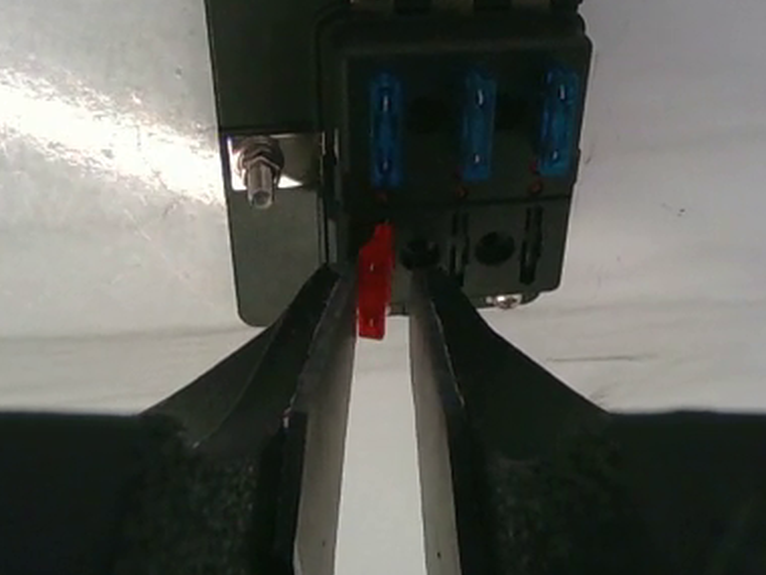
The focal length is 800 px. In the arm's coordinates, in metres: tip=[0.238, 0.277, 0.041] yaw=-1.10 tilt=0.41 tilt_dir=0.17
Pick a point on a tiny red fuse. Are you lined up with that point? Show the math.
Tiny red fuse: pixel (379, 251)
Spot straight below the gripper: (366, 282)
Error right in the image ≈ 0.003 m
Error up in the image ≈ 0.004 m
Image right, in the arm's axes = (cos(yaw), sin(yaw)) = (cos(-1.10), sin(-1.10)) = (0.454, -0.891)
Image up, in the arm's axes = (-sin(yaw), cos(yaw)) = (0.891, 0.454)
Move = error right × image right + error up × image up = 0.003 × (0.454, -0.891) + 0.004 × (0.891, 0.454) = (0.005, -0.001) m
Target = tip + move = (0.238, 0.277) + (0.005, -0.001) = (0.243, 0.276) m
Distance to move = √(0.005² + (-0.001)²) = 0.005 m
Lined up (within 0.02 m)? 0.005 < 0.02, so yes
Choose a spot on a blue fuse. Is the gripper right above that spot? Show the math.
Blue fuse: pixel (559, 81)
Spot straight below the gripper: (366, 282)
Error right in the image ≈ 0.035 m
Error up in the image ≈ 0.037 m
Image right, in the arm's axes = (cos(yaw), sin(yaw)) = (cos(-1.10), sin(-1.10)) = (0.454, -0.891)
Image up, in the arm's axes = (-sin(yaw), cos(yaw)) = (0.891, 0.454)
Move = error right × image right + error up × image up = 0.035 × (0.454, -0.891) + 0.037 × (0.891, 0.454) = (0.049, -0.014) m
Target = tip + move = (0.238, 0.277) + (0.049, -0.014) = (0.287, 0.263) m
Distance to move = √(0.049² + (-0.014)²) = 0.051 m
Lined up (within 0.02 m)? 0.051 ≥ 0.02, so no
